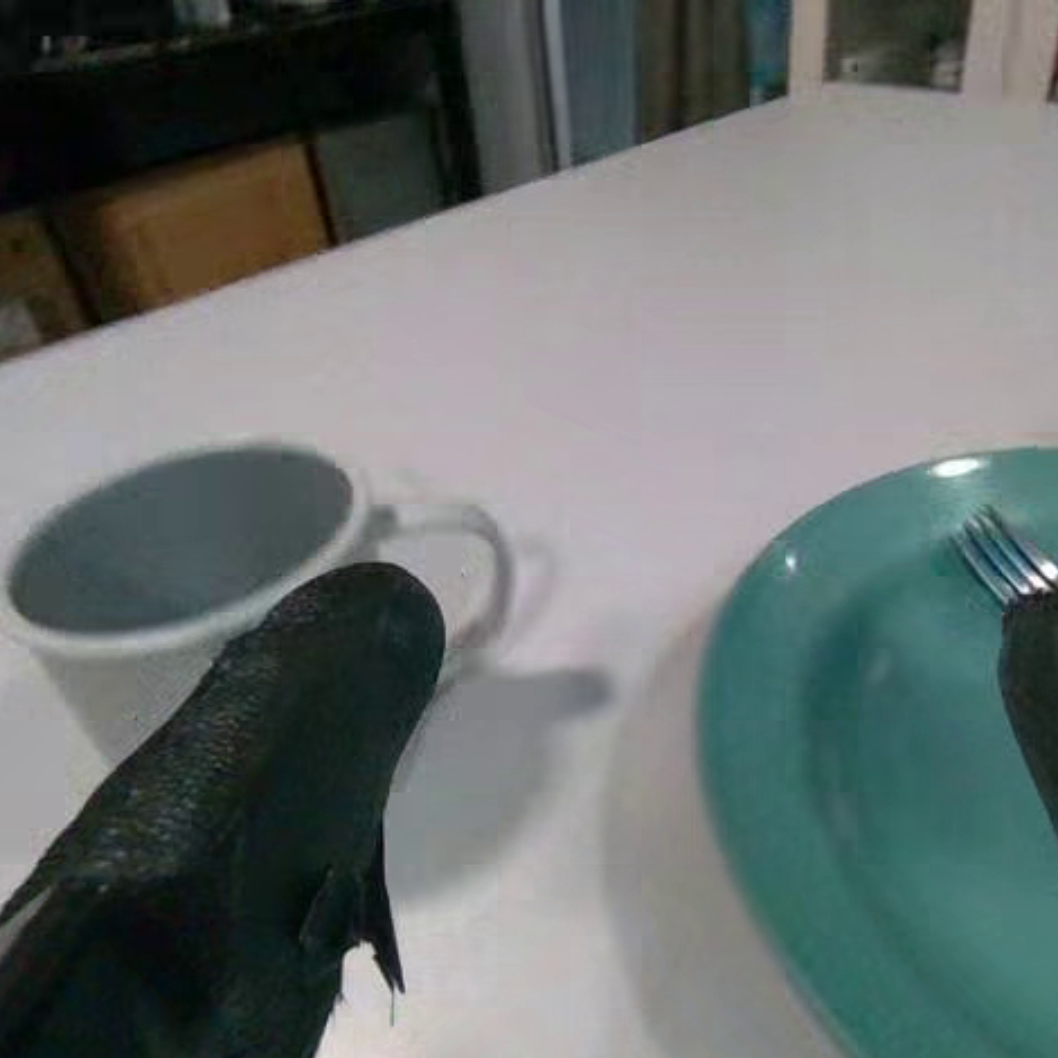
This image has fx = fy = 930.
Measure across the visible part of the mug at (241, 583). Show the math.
Physical size: about 11.1 cm
Edge pixels: (19, 639), (493, 520)
Size in pixels = sqrt((493 - 19)^2 + (639 - 520)^2) = 489 px
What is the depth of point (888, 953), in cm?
18.1
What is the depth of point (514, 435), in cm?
39.3
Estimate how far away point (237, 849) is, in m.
0.06
